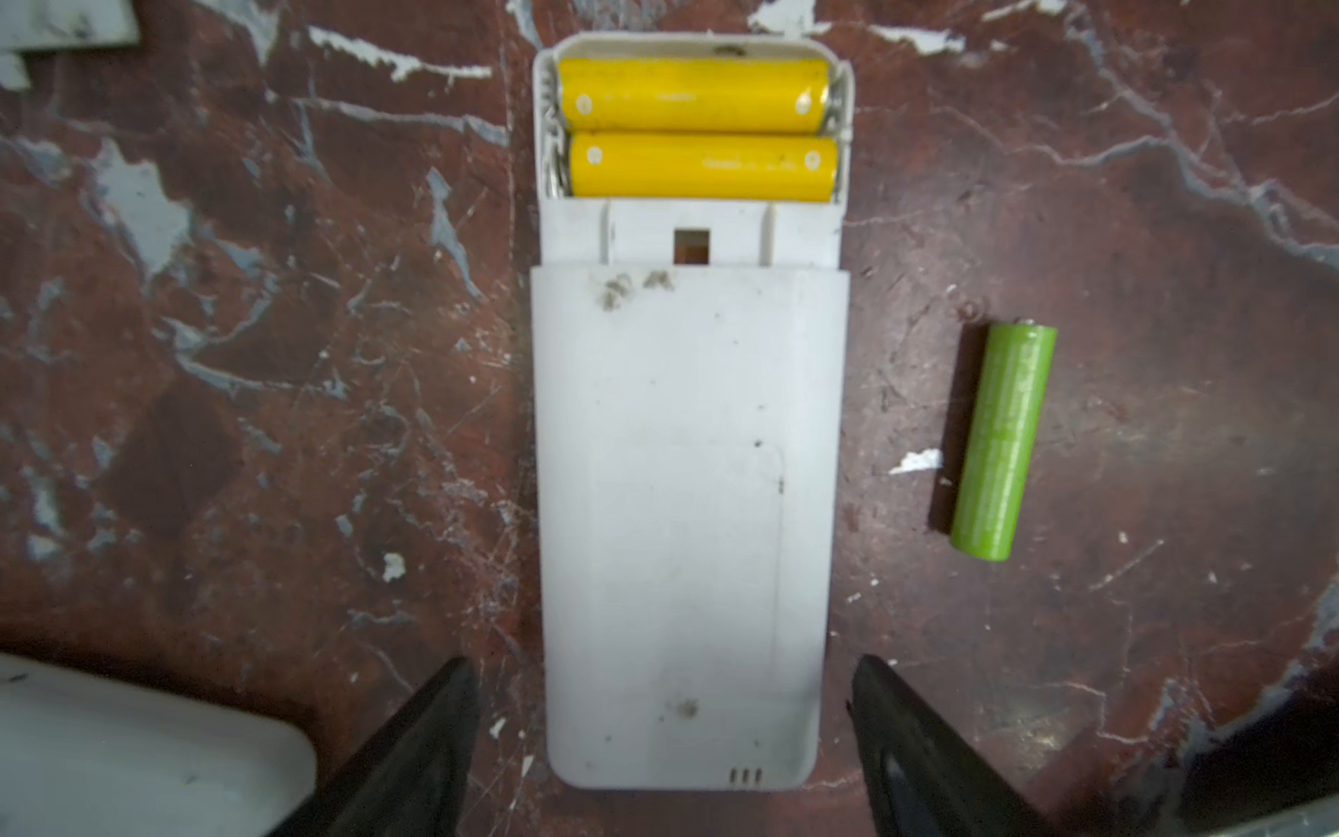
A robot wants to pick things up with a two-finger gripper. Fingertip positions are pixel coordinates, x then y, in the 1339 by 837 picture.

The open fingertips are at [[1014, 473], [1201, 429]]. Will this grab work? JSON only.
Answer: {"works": false, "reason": "finger_hits_object"}

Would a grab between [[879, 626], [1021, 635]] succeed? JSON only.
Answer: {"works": false, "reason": "misses"}

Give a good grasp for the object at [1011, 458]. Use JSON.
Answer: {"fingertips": [[908, 435], [1060, 445]]}

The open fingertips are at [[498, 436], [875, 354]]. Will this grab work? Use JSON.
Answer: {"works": true}

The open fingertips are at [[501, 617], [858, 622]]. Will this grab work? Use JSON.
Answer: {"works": true}

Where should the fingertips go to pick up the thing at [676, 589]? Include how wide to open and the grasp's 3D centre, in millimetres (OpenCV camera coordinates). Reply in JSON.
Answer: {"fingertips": [[489, 425], [876, 426]], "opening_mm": 76, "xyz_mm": [3, 2, 92]}

